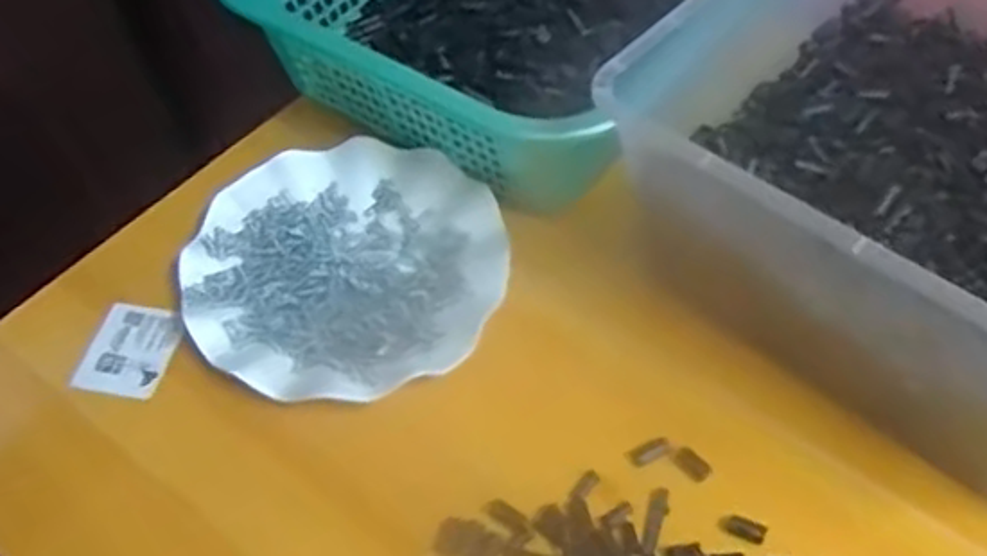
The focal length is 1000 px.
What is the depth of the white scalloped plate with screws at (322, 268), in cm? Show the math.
Edges: (176, 268), (509, 268)
Physical size ~ 19.1 cm
Size in pixels = 509 - 176 = 333 px
Distance = focal length * physical size / size in pixels = 1000 * 19.1 / 333 = 57.4 cm
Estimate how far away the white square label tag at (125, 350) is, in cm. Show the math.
Edges: (153, 307), (109, 395)
Physical size ~ 5.5 cm
Size in pixels = sqrt((153 - 109)**2 + (395 - 307)**2) = 98 px
Distance = focal length * physical size / size in pixels = 1000 * 5.5 / 98 = 56.1 cm
